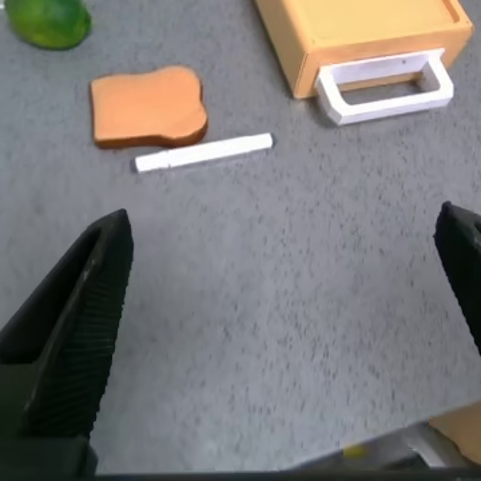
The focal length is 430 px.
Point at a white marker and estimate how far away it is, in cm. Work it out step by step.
Location: (221, 148)
Edge pixels: (135, 164), (273, 140)
Span in the image = √((273 - 135)² + (164 - 140)²) = 140 px
Real span ≈ 14.4 cm
Distance from the camera = focal length × real span / span in the image = 430 × 14.4 / 140 = 44.2 cm
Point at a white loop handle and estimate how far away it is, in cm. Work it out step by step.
Location: (340, 74)
Edge pixels: (380, 58), (389, 115)
Span in the image = √((389 - 380)² + (115 - 58)²) = 58 px
Real span ≈ 6.4 cm
Distance from the camera = focal length × real span / span in the image = 430 × 6.4 / 58 = 47.4 cm
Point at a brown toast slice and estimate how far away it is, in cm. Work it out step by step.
Location: (148, 112)
Edge pixels: (93, 110), (202, 104)
Span in the image = √((202 - 93)² + (110 - 104)²) = 109 px
Real span ≈ 11.1 cm
Distance from the camera = focal length × real span / span in the image = 430 × 11.1 / 109 = 43.8 cm
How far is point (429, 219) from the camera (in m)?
0.453
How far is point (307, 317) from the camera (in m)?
0.400
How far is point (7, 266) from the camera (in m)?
0.390
